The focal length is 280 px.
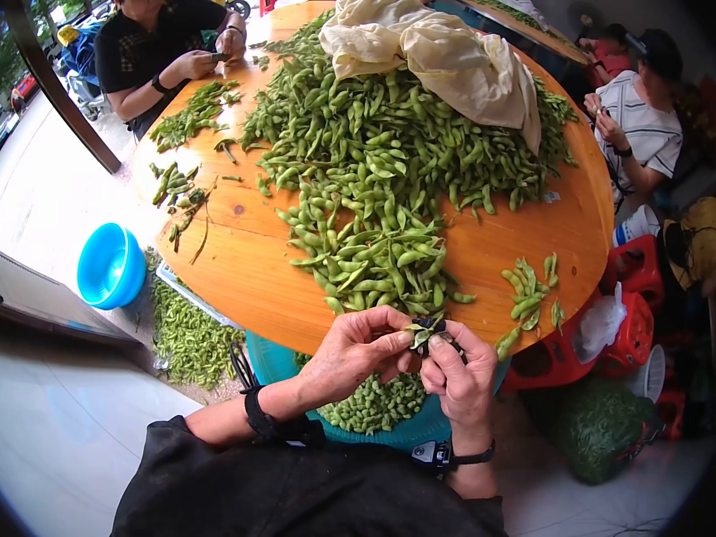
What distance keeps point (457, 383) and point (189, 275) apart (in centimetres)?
36.2

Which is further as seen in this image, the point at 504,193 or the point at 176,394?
the point at 176,394

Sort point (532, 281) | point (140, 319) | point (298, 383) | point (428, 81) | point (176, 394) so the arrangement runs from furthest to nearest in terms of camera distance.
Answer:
point (140, 319)
point (176, 394)
point (532, 281)
point (428, 81)
point (298, 383)

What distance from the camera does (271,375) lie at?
1.202 feet

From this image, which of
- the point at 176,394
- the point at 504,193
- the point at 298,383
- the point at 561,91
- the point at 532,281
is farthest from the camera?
the point at 176,394

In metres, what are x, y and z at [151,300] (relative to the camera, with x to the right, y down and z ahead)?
(-0.948, 0.164, 0.999)

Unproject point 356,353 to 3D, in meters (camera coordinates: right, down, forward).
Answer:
(-0.001, 0.078, 0.244)

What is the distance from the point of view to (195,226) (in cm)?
35.7

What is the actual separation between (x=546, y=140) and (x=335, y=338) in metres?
0.567

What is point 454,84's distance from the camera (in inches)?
11.24

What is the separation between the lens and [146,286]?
3.314ft

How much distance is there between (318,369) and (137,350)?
1.193 meters

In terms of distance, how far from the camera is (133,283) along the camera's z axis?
89.6 centimetres

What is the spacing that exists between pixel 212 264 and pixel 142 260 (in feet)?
3.169

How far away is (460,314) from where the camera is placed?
1.144 feet

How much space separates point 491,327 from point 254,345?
1.099 feet

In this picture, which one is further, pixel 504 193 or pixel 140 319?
pixel 140 319

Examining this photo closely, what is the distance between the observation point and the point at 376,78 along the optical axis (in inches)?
12.59

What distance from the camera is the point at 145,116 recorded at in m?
0.578

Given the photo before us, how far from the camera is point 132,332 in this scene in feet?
3.050

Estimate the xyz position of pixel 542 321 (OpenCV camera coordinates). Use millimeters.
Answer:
(287, 86, 351)

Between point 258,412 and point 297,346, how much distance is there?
9.8 centimetres

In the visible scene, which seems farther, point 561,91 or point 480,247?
point 561,91
